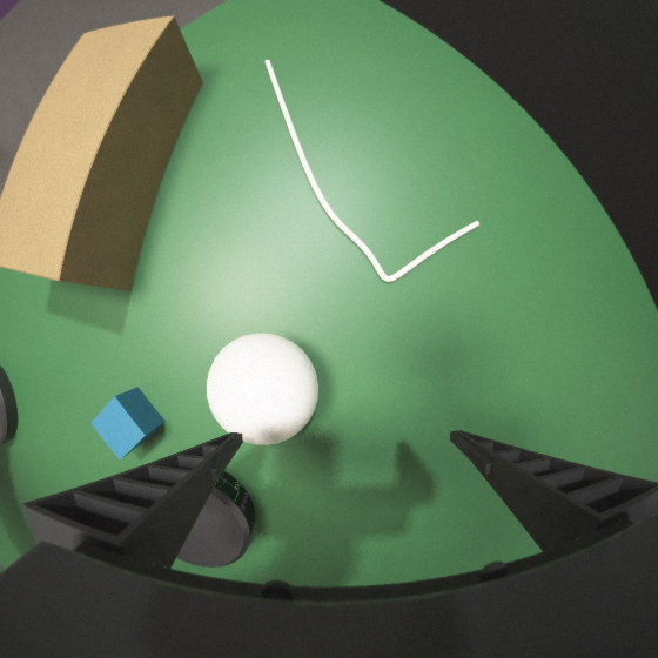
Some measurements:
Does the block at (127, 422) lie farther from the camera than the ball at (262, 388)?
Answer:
yes
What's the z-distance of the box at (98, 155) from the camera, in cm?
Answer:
roughly 13.0 cm
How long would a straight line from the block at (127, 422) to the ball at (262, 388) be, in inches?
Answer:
roughly 4.4 in
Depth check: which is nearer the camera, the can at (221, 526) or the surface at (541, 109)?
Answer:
the can at (221, 526)
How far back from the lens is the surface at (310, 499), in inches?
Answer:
roughly 8.9 in
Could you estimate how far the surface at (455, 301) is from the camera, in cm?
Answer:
roughly 22.6 cm
